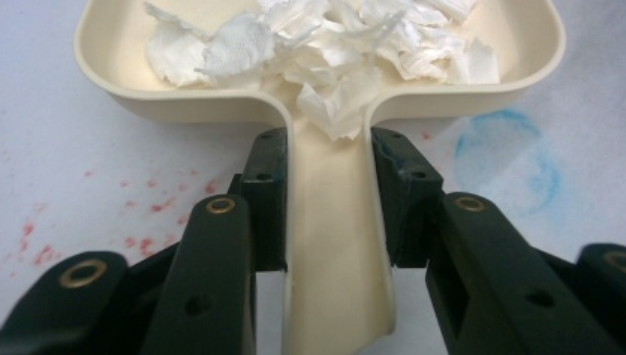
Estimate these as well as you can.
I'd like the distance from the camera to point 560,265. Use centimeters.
6.8 centimeters
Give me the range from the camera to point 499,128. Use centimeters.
14.7 centimeters
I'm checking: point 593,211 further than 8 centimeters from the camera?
Yes
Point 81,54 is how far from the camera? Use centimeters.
10.0 centimeters
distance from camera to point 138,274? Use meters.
0.063 meters
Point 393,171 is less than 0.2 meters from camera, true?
Yes
